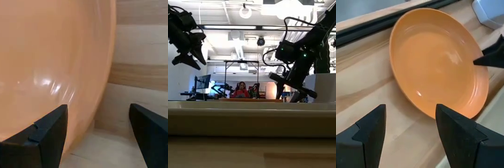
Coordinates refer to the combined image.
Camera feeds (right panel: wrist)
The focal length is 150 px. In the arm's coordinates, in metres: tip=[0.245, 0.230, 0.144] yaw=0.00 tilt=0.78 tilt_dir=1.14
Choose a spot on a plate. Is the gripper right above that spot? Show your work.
Plate: at (436, 60)
Where the gripper would land: (369, 127)
Gap right in the image ≈ 0.141 m
Gap up in the image ≈ 0.150 m
Image right, in the arm's axes = (cos(yaw), sin(yaw)) = (cos(0.00), sin(0.00)) = (1.000, 0.000)
Image up, in the arm's axes = (-sin(yaw), cos(yaw)) = (0.000, 1.000)
Move = gap right × image right + gap up × image up = 0.141 × (1.000, 0.000) + 0.150 × (0.000, 1.000) = (0.141, 0.150) m
New position = tip + move = (0.245, 0.230) + (0.141, 0.150) = (0.386, 0.380) m
Length of the move = √(0.141² + 0.150²) = 0.206 m
Lined up (within 0.02 m)? 0.206 ≥ 0.02, so no
